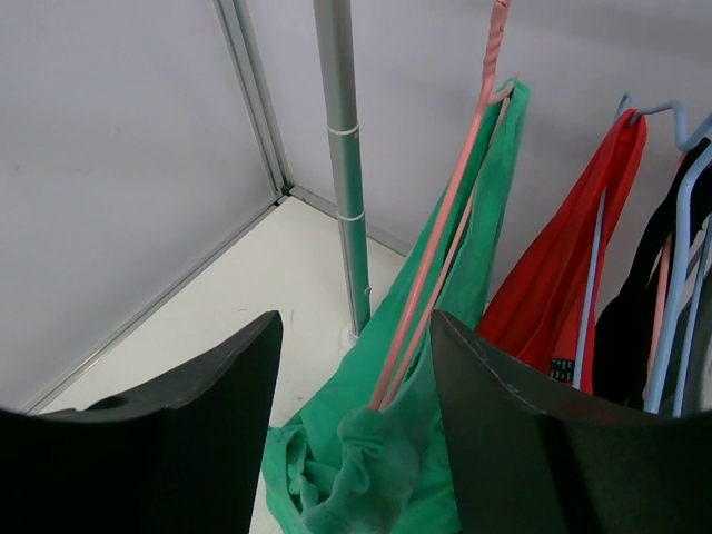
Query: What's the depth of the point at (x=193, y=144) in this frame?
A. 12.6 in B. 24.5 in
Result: B. 24.5 in
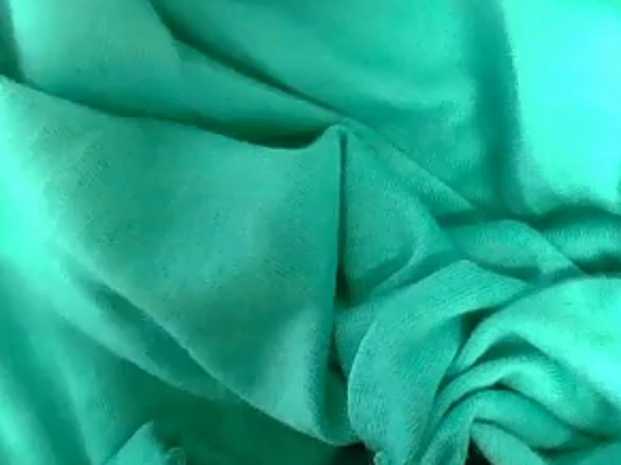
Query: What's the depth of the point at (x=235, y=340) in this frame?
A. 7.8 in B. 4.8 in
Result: B. 4.8 in
